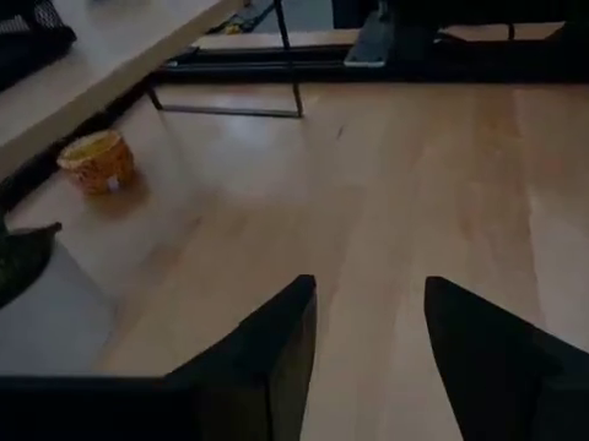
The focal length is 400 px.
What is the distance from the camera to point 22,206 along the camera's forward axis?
16.78 inches

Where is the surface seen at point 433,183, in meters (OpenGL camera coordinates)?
(0.122, 0.033, -0.337)

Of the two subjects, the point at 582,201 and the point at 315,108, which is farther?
the point at 315,108

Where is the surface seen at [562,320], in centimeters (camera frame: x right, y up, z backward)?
(16.3, -6.1, -22.5)

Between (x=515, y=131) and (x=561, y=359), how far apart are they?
374 millimetres

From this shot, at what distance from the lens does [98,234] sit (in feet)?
1.215

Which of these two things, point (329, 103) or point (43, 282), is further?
point (329, 103)

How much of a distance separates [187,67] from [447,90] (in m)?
0.377

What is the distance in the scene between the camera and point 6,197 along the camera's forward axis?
42.9 cm

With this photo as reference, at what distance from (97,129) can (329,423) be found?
468 mm

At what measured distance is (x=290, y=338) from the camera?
0.070 m

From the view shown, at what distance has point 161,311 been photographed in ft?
0.960

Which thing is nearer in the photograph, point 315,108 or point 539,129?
point 539,129

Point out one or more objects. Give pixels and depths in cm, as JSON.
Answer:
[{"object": "small yellow cup", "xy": [97, 162], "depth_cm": 40.2}]

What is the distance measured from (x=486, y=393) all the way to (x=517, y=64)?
0.476m

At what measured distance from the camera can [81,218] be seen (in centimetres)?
39.4

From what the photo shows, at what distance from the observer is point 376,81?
493 mm

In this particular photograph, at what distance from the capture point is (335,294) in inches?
10.77
